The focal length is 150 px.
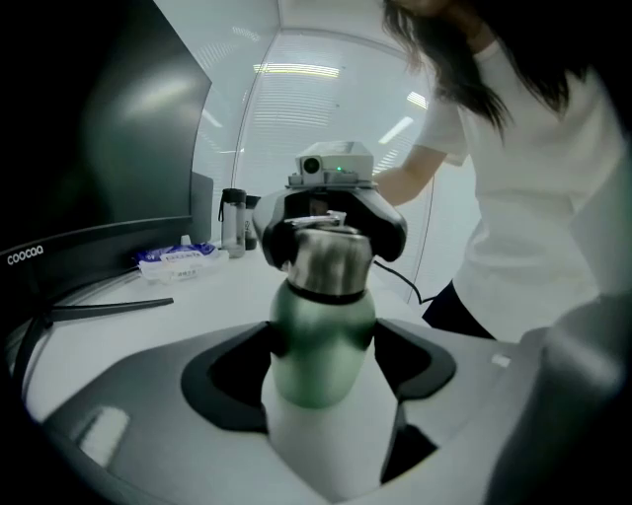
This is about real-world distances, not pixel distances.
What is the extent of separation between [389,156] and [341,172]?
82.5 cm

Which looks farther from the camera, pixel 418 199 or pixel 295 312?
pixel 418 199

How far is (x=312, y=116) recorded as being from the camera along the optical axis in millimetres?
639

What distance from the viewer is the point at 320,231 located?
2.96 inches

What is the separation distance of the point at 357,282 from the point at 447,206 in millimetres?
1097

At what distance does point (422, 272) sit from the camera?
84.4 centimetres

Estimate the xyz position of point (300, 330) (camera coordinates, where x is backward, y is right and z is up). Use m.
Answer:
(-0.082, -0.010, -0.048)

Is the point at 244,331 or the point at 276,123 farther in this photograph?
the point at 276,123

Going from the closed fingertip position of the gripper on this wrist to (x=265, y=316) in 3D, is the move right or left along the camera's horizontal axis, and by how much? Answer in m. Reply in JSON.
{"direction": "left", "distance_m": 0.081}

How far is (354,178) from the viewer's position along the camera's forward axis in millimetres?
148

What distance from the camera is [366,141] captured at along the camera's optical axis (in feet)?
2.27

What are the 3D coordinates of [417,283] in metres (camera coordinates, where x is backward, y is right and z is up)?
(-0.860, 0.657, -0.221)

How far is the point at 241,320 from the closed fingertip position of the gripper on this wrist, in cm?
13.2

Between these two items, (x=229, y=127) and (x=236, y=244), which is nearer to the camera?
(x=236, y=244)

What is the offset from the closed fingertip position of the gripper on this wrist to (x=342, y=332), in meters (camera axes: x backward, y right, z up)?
(0.029, 0.007, 0.004)

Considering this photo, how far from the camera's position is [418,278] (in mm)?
852

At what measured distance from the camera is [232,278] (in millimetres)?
283

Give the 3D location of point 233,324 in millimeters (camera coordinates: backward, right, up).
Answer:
(-162, -106, -95)

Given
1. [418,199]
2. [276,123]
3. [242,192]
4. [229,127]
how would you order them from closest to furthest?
[242,192], [229,127], [276,123], [418,199]

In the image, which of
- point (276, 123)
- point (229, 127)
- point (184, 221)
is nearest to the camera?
point (184, 221)

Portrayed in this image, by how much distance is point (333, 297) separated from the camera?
0.08 m

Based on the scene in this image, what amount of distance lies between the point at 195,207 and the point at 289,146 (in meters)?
0.56

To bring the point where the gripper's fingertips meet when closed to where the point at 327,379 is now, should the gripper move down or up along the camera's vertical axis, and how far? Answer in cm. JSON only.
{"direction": "down", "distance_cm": 4.0}

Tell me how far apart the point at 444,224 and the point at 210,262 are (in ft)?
3.87

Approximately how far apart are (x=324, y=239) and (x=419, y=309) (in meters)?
1.19

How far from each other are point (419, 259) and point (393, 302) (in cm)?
76.2

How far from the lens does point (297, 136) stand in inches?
26.18
